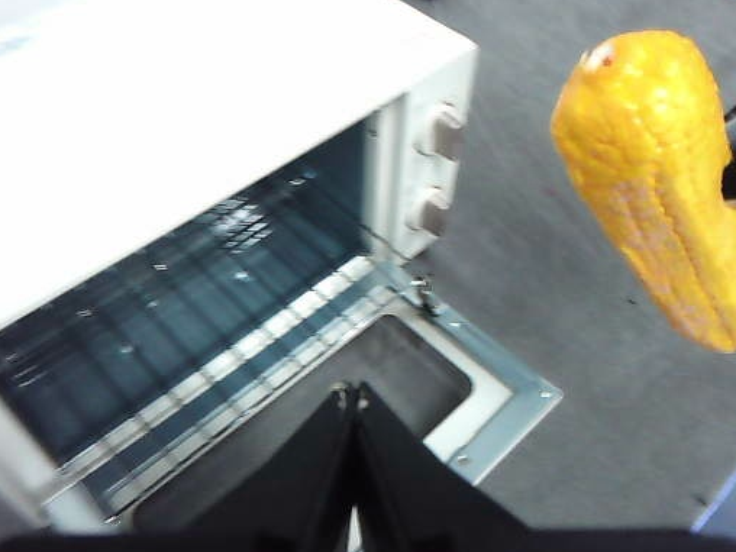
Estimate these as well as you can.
please estimate depth for the spot at <141, 265>
No need to be exact. Answer: 0.52 metres
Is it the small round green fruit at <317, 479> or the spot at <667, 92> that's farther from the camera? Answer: The camera can't see the small round green fruit from here.
So is the oven at <167, 168> further from the camera than 0.5 metres, would you say? Answer: nope
